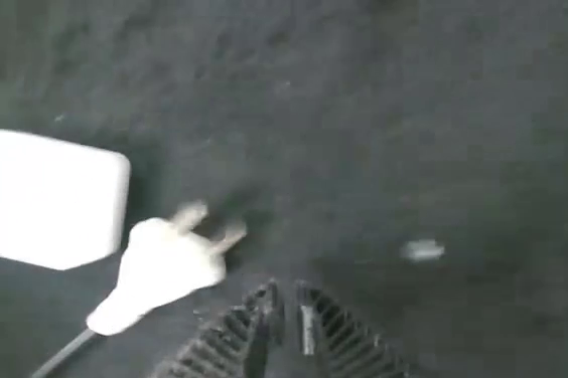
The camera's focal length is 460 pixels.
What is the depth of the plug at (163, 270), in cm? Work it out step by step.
Real size ≈ 2.5 cm
Opposite edges: (139, 222), (178, 298)
Apparent size = √((178 − 139)² + (298 − 222)²) = 85 px
Depth = focal length × real size / apparent size = 460 × 2.5 / 85 = 13.5 cm
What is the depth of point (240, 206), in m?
0.13
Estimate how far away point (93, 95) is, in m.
0.13
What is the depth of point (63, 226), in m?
0.12
